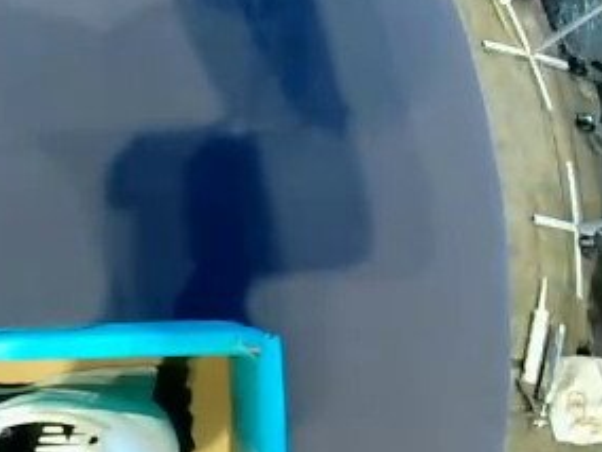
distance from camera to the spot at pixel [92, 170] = 29.2 cm
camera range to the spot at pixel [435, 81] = 37.7 cm
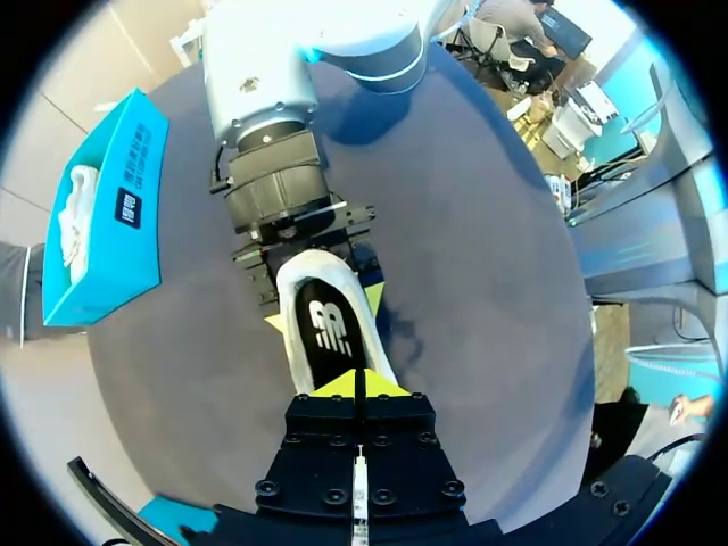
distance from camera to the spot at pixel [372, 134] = 29.8 cm
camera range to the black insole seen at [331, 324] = 22.7 cm
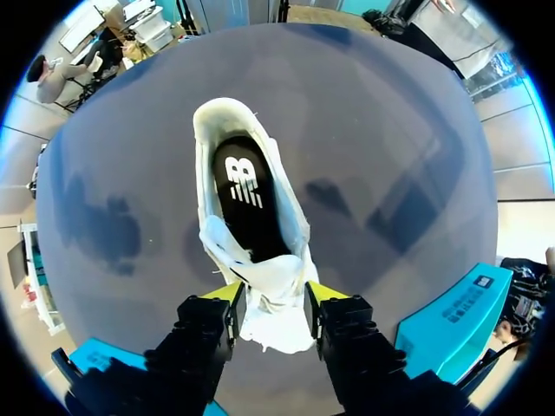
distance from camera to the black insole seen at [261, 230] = 19.2 cm
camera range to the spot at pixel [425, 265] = 24.2 cm
